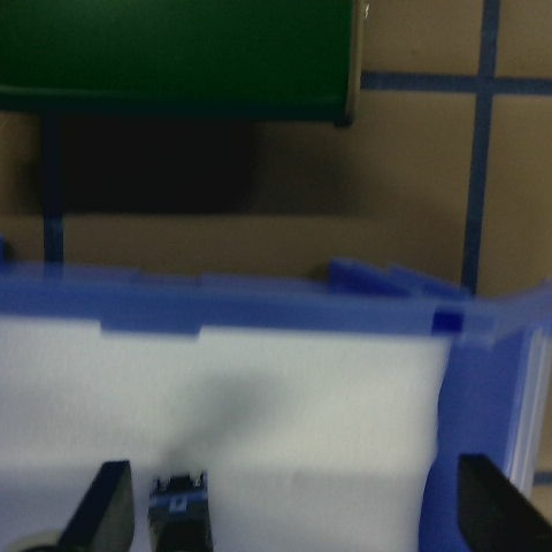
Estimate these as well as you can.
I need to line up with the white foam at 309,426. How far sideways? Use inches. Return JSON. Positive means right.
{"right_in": 0.8}
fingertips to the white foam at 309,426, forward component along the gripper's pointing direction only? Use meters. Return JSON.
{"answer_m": 0.125}
